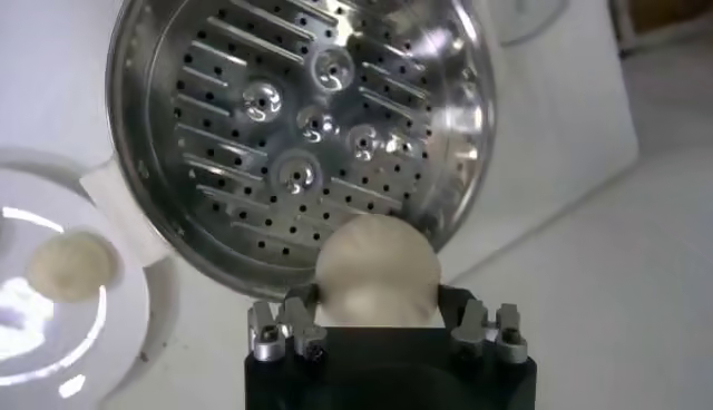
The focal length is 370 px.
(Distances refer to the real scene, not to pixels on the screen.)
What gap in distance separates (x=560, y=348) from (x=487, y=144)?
25.8cm

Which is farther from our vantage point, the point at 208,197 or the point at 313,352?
the point at 208,197

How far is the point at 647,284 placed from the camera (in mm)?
436

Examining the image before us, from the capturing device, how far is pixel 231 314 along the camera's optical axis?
0.499m

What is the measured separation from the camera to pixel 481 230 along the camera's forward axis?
0.591 metres

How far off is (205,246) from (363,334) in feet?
0.622

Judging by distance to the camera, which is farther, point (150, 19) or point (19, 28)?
point (19, 28)

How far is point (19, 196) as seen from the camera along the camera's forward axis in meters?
0.403

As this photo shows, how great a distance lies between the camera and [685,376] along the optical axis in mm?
331

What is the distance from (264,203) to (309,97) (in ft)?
0.351

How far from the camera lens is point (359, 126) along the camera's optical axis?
1.154ft

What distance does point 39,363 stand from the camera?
1.462ft

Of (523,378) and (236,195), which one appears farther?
(236,195)

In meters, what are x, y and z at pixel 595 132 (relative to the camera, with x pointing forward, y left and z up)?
(0.613, -0.398, 0.126)

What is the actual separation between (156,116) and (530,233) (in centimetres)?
57.1

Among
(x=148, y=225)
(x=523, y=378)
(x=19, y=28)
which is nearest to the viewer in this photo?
(x=523, y=378)

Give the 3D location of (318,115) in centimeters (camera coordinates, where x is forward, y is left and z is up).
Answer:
(34.1, 4.0, 8.5)

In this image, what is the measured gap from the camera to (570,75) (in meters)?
0.578

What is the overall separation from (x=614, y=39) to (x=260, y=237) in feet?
2.081

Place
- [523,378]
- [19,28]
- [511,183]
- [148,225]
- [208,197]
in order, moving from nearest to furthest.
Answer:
[523,378] < [148,225] < [208,197] < [19,28] < [511,183]

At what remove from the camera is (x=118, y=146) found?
0.793 feet

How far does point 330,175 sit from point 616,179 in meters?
0.570

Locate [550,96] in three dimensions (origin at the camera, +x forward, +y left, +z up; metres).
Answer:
(0.576, -0.302, 0.175)
